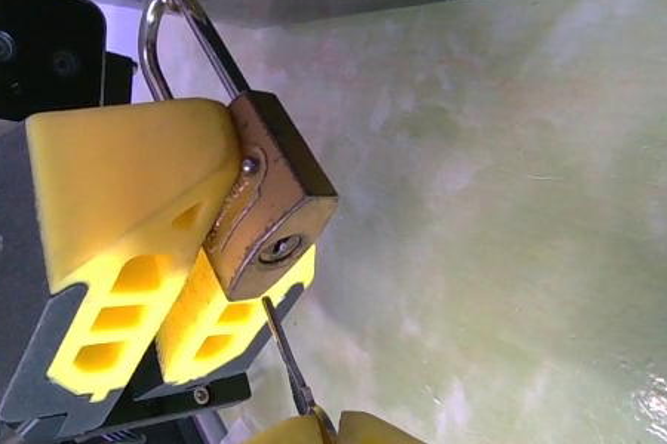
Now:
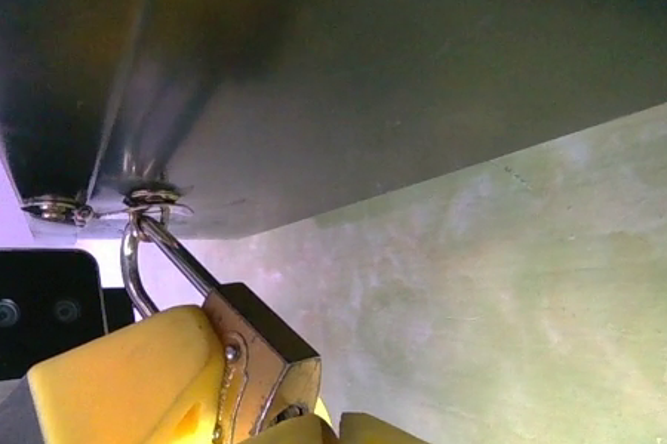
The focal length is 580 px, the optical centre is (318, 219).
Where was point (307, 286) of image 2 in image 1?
[316, 94]
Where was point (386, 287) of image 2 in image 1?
[422, 115]
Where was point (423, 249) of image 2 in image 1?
[493, 75]
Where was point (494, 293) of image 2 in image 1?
[583, 153]
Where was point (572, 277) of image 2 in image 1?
out of view
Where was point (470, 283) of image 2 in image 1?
[551, 132]
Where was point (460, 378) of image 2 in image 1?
[492, 244]
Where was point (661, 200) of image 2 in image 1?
out of view
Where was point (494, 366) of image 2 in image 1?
[548, 242]
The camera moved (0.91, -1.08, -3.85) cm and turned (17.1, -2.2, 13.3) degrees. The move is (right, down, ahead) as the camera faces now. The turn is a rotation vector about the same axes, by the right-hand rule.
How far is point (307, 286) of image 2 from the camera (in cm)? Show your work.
Same point in image 1: (316, 94)
Lens distortion: small
With the camera's turn undone = (316, 94) rotated by (-17.1, 2.2, -13.3) degrees = (330, 269)
Shift in x = 330 - 307 = 23 px
Pixels from centre = 330 - 318 = 12 px
Depth = (focal length · move right - pixels from centre · move ahead) / shift = (580 · 0.91 - 12 · (-3.85)) / 23 = (527.8 - (-46.2)) / 23 = 574 / 23 = 25.0 cm
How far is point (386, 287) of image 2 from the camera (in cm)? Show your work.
Same point in image 1: (422, 115)
Lens distortion: small
With the camera's turn undone = (422, 115) rotated by (-17.1, 2.2, -13.3) degrees = (437, 264)
Shift in x = 437 - 386 = 51 px
Pixels from centre = 437 - 318 = 119 px
Depth = (focal length · move right - pixels from centre · move ahead) / shift = (580 · 0.91 - 119 · (-3.85)) / 51 = (527.8 - (-458.15)) / 51 = 985.95 / 51 = 19.3 cm
